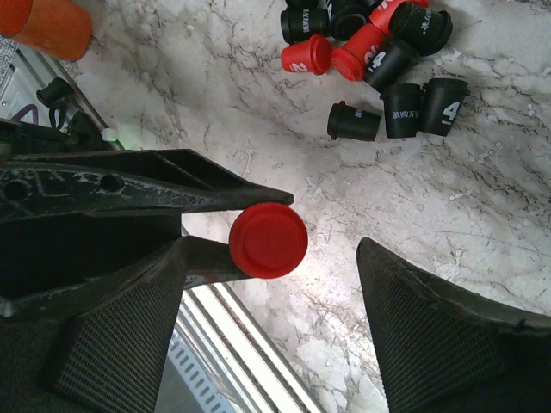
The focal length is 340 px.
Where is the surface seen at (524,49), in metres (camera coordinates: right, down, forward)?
(0.198, -0.127, 0.267)

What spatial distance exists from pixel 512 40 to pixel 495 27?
0.060ft

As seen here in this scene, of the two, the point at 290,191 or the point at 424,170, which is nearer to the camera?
the point at 424,170

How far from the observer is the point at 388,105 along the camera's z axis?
0.936 ft

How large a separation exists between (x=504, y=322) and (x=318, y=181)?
0.28 meters

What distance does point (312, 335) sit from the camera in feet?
1.12

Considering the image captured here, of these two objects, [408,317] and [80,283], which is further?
[80,283]

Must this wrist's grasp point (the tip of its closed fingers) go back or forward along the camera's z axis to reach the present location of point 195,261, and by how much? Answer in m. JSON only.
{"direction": "forward", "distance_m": 0.020}

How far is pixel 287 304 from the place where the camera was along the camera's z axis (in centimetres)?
35.3

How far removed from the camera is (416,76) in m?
0.30

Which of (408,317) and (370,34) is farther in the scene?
(370,34)

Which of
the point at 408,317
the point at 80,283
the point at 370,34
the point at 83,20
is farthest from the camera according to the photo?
the point at 83,20

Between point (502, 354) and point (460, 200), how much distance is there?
26.3 cm

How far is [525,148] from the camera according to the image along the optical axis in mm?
266

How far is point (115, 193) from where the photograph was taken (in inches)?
5.57

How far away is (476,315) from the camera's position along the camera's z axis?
6.9 centimetres

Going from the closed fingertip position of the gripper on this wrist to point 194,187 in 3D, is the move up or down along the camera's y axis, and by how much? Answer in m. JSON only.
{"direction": "up", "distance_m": 0.028}

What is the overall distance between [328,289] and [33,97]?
0.57 metres

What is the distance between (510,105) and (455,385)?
0.28 m

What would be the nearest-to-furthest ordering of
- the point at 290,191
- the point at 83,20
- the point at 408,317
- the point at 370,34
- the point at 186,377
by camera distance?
the point at 408,317
the point at 370,34
the point at 290,191
the point at 186,377
the point at 83,20

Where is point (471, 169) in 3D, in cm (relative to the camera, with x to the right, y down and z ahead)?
(16.3, -3.2, 28.2)

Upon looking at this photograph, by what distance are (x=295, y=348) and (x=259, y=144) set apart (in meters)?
0.22

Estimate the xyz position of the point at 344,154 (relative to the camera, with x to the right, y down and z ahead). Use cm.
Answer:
(6.6, -5.2, 32.9)

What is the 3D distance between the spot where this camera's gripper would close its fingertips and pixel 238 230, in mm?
14

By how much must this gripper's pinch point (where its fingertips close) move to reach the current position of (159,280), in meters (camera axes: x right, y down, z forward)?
(-0.034, 0.006, -0.035)

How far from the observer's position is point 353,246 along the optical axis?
324 millimetres

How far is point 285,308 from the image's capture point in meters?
0.35
